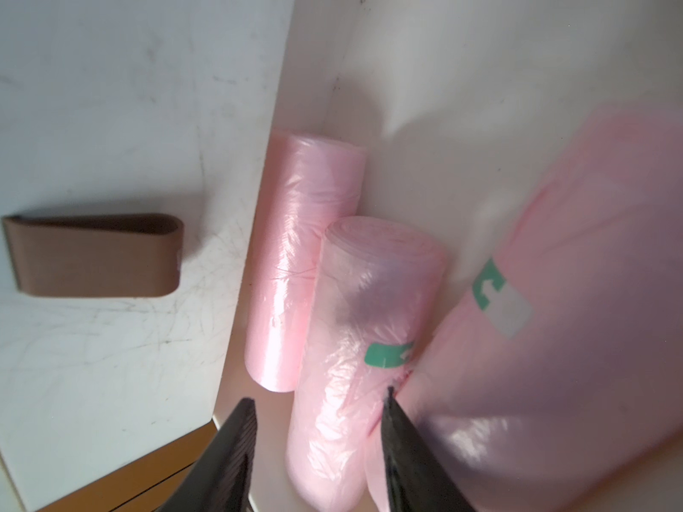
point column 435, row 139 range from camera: 12 cm
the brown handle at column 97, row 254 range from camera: 7 cm
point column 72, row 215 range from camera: 7 cm
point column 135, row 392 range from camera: 11 cm
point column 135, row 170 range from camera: 7 cm
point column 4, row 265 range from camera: 6 cm
